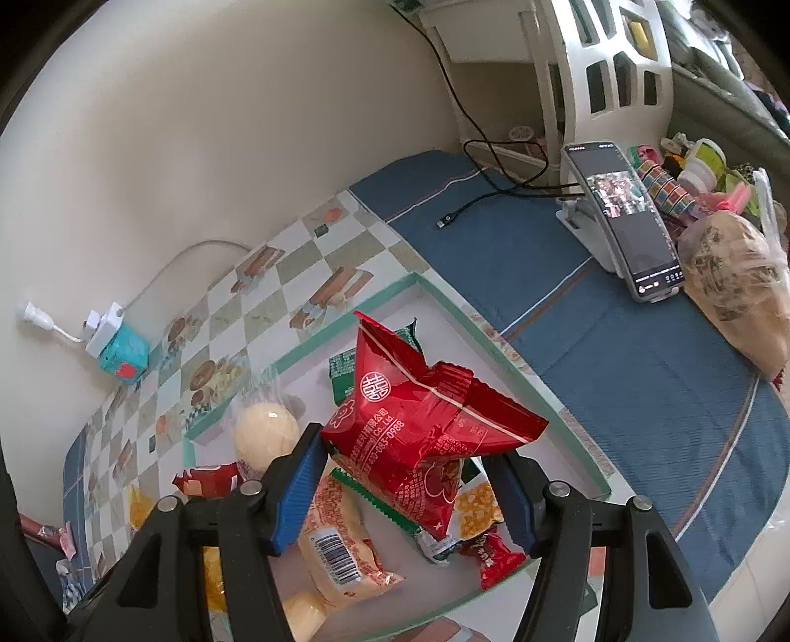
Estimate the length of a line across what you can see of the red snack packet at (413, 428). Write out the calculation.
Actual size: about 4.9 cm
Opposite edges: (373, 491), (456, 364)
Size in the image = sqrt((456 - 373)^2 + (491 - 364)^2) = 152 px
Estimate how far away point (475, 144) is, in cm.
42.1
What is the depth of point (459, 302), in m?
0.26
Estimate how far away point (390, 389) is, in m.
0.09
